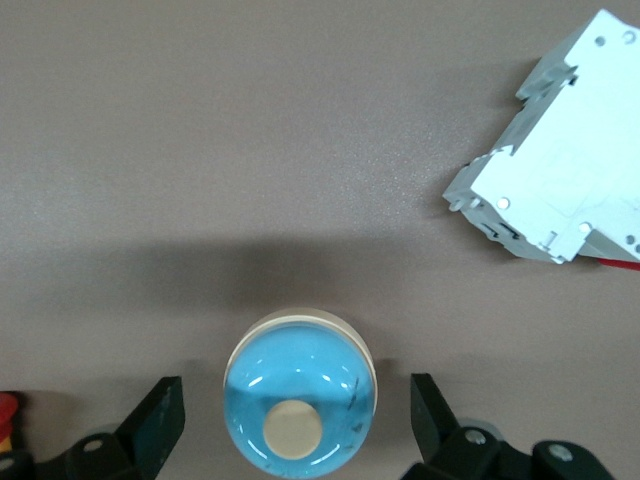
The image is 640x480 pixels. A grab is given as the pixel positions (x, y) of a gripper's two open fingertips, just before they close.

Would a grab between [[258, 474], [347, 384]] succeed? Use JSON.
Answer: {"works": true}

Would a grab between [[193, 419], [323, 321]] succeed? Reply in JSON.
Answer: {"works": false, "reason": "misses"}

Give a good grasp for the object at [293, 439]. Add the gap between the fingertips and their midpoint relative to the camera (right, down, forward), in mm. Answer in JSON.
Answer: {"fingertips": [[235, 409], [353, 433]], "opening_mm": 42, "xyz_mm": [-10, 62, 133]}

